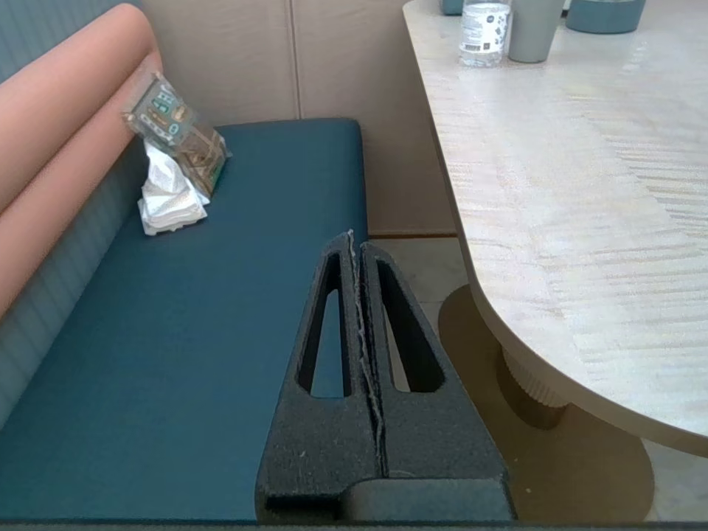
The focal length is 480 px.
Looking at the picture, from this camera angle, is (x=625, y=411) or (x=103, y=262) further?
(x=103, y=262)

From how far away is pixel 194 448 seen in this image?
621mm

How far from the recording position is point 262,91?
4.770 ft

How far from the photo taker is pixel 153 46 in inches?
46.02

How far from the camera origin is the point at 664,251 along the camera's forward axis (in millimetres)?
424

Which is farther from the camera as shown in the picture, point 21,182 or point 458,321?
point 458,321

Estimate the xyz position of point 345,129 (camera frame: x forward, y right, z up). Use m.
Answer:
(1.390, -0.029, 0.397)

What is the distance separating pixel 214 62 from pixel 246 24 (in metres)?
0.152

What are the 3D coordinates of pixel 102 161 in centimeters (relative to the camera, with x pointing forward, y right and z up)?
(87.5, -48.7, 20.3)

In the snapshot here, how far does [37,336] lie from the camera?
749 millimetres

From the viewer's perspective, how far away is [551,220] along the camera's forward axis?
46.0 centimetres

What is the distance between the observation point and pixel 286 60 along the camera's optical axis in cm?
139.2

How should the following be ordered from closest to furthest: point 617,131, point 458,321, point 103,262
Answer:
point 617,131 < point 103,262 < point 458,321

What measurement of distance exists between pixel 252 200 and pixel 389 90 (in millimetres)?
624

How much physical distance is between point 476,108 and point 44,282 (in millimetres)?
748

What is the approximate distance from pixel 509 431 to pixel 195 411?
0.747 m

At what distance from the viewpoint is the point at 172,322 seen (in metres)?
0.803

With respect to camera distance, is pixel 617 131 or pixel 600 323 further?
pixel 617 131

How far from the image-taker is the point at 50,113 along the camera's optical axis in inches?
28.52

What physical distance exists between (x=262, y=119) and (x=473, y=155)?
3.609 ft

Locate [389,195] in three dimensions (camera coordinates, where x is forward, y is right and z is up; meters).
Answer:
(1.710, 0.118, 0.248)

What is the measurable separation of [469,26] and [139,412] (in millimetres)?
781

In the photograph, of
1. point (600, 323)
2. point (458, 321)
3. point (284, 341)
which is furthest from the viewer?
point (458, 321)
